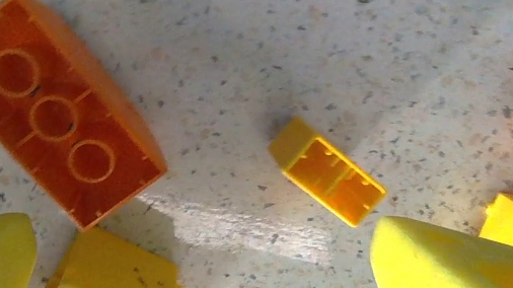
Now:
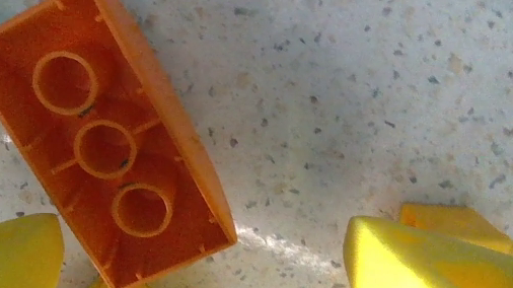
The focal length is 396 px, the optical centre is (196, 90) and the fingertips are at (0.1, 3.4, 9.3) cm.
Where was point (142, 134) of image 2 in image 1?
[81, 102]
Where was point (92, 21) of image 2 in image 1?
[26, 23]
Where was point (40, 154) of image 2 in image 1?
[6, 131]
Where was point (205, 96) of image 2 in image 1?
[130, 71]
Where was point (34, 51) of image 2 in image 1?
out of view
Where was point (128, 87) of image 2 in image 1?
[66, 71]
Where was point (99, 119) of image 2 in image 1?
[45, 96]
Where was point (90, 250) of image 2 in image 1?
[58, 200]
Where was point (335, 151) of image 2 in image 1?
[240, 96]
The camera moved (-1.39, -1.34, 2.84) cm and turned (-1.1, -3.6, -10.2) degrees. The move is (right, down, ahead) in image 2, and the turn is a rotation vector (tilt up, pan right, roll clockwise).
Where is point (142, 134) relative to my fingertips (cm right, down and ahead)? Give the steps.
In image 1: (81, 102)
Lens distortion: small
Without the rotation = (81, 102) rotated by (1.1, 3.6, 10.2) degrees = (108, 76)
Shift in y = 76 - 134 = -58 px
Pixels from centre = 76 - 90 = -14 px
Depth = (focal length * move down - pixels from centre * move ahead) / shift = (396 * (-1.34) - (-14) * 2.84) / (-58) = (-530.64 - (-39.76)) / (-58) = -490.88 / (-58) = 8.5 cm
Right of the camera = (x - centre x) * depth / focal length = (142 - 196) * 8.5 / 396 = -1.2 cm
Down from the camera = (y - centre y) * depth / focal length = (134 - 90) * 8.5 / 396 = 0.9 cm
Offset = (right, down, depth) - fingertips = (-1.2, 0.9, 8.5) - (0.1, 3.4, 9.3) = (-1.3, -2.5, -0.8) cm
Between the fingers? no
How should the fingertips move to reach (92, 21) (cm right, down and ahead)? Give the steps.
In image 1: (26, 23)
Lens distortion: small
Without the rotation = (26, 23) rotated by (1.1, 3.6, 10.2) degrees = (69, -9)
Shift in y = -9 - 21 = -30 px
Pixels from centre = -9 - 90 = -99 px
Depth = (focal length * move down - pixels from centre * move ahead) / shift = (396 * (-1.34) - (-99) * 2.84) / (-30) = (-530.64 - (-281.16)) / (-30) = -249.48 / (-30) = 8.3 cm
Right of the camera = (x - centre x) * depth / focal length = (92 - 196) * 8.3 / 396 = -2.2 cm
Down from the camera = (y - centre y) * depth / focal length = (21 - 90) * 8.3 / 396 = -1.4 cm
Offset = (right, down, depth) - fingertips = (-2.2, -1.4, 8.3) - (0.1, 3.4, 9.3) = (-2.3, -4.8, -1.0) cm
Between the fingers? no
